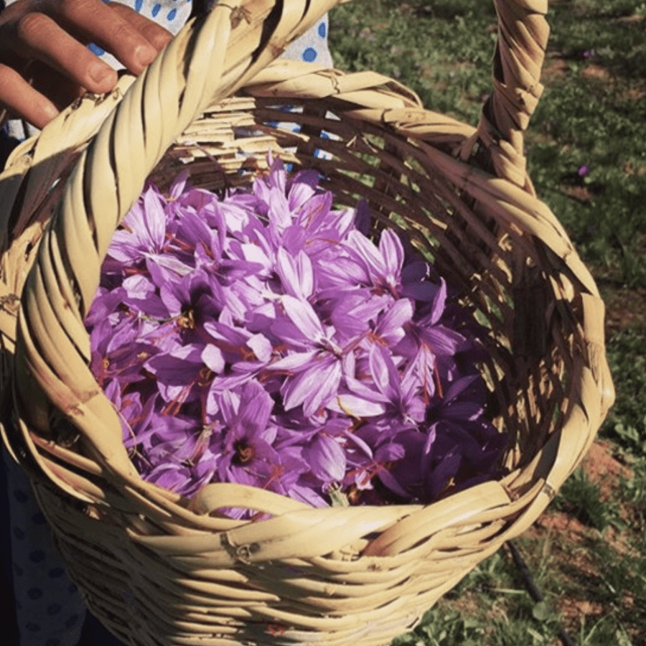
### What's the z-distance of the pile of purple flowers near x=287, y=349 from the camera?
68.9 centimeters

